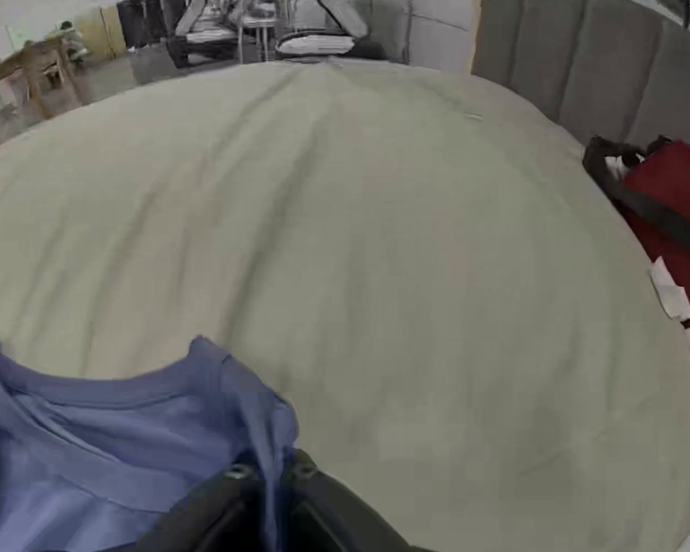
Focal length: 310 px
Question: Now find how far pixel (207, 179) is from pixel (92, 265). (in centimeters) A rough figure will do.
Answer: approx. 12 cm

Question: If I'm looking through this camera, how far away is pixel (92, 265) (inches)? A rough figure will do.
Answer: approx. 7 in

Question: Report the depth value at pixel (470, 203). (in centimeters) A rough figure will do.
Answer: approx. 25 cm

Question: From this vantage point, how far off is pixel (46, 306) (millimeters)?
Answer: approx. 141 mm

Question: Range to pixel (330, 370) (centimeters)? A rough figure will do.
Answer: approx. 14 cm

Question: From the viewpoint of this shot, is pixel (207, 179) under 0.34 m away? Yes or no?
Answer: yes

